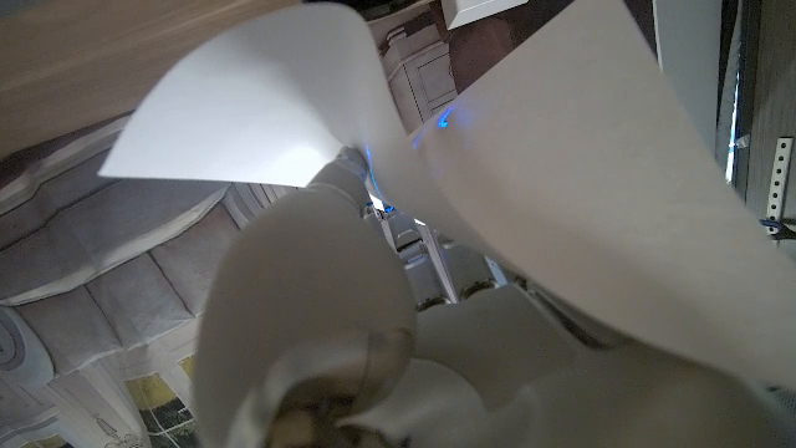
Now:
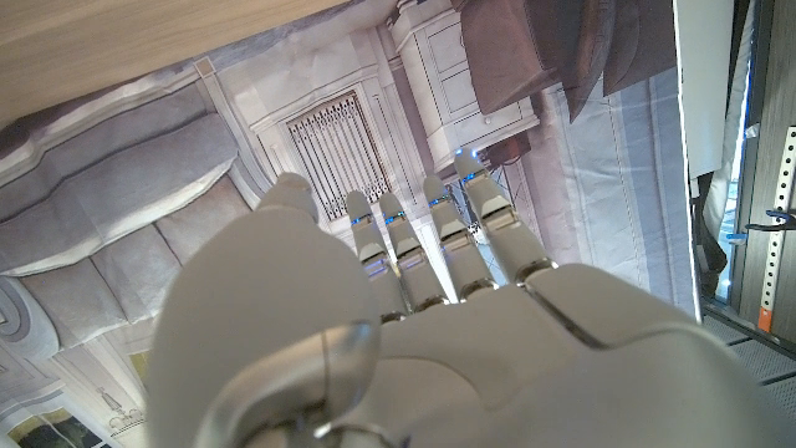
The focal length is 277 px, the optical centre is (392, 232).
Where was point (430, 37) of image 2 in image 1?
[420, 68]
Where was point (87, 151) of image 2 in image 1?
[83, 182]
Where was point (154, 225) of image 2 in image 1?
[149, 254]
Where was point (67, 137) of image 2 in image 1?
[63, 170]
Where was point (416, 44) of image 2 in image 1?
[405, 74]
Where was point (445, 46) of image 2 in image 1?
[434, 77]
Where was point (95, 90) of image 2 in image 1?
[90, 124]
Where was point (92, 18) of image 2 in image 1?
[86, 66]
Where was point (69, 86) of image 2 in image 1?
[64, 123]
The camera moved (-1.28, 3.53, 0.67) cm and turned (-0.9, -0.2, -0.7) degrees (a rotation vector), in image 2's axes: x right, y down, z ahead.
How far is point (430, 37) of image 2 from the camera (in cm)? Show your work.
Match in image 1: (420, 68)
Lens distortion: small, but non-square pixels can throw off triangulation
Depth by eye ~ 47.9 cm
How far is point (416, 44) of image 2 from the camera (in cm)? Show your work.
Match in image 1: (405, 74)
Lens distortion: small, but non-square pixels can throw off triangulation
Depth by eye ~ 48.0 cm
